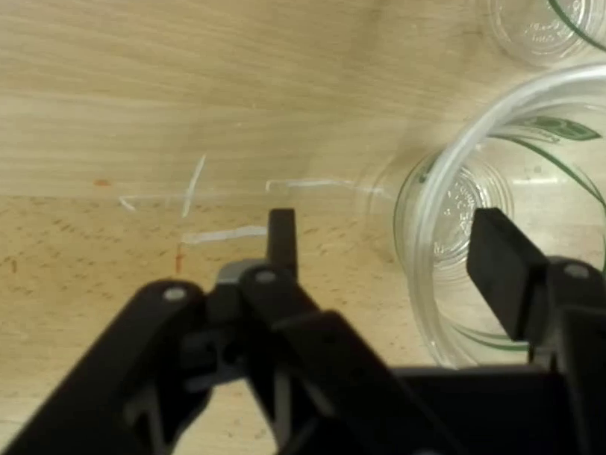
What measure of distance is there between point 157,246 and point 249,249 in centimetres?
4.0

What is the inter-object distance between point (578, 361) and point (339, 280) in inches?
6.47

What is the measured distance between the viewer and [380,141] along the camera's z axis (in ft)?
0.80

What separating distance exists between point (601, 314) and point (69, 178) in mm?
208

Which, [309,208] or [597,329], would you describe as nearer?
[597,329]

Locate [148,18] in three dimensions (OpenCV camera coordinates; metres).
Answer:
(-0.065, -0.088, 0.230)

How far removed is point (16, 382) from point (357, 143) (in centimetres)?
18.3

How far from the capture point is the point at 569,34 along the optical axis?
247 mm

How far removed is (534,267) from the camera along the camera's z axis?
0.13 meters

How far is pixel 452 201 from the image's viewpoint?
9.57 inches

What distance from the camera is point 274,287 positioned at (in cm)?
11.8

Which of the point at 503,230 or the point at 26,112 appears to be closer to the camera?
the point at 503,230

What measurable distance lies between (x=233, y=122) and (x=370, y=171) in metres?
0.07

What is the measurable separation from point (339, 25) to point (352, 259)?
10.4cm

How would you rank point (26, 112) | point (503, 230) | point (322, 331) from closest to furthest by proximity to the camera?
point (322, 331) → point (503, 230) → point (26, 112)

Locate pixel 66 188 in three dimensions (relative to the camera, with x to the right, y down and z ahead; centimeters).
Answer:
(-10.1, -1.7, 23.5)

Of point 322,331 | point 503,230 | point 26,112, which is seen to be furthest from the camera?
point 26,112

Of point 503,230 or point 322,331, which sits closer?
point 322,331

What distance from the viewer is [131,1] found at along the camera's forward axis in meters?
0.23

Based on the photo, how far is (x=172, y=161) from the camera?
238 mm

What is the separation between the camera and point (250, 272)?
12.3 centimetres

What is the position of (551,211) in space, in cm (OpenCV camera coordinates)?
(11.0, -0.7, 24.3)

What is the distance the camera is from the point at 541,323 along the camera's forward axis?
0.421ft
